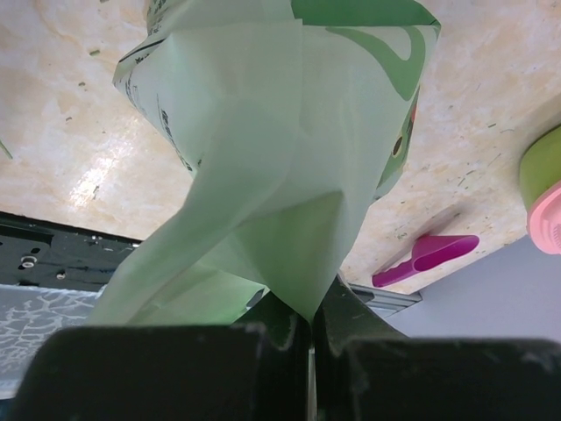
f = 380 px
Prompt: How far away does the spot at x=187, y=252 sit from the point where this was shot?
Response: 3.7in.

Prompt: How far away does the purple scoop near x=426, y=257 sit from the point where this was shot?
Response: 23.8in.

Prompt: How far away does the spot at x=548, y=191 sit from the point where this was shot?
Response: 15.6in.

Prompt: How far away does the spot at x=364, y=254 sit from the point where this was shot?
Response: 24.3in.

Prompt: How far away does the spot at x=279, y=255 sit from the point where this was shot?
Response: 3.5in.

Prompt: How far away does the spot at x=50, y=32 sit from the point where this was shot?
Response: 9.2in.

